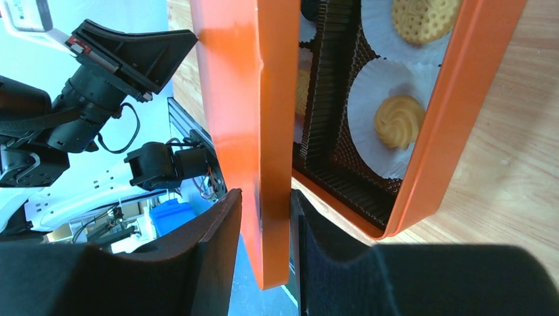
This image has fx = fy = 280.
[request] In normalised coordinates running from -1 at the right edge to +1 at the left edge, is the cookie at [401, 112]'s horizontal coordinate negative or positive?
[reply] negative
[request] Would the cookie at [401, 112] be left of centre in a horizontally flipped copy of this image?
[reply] yes
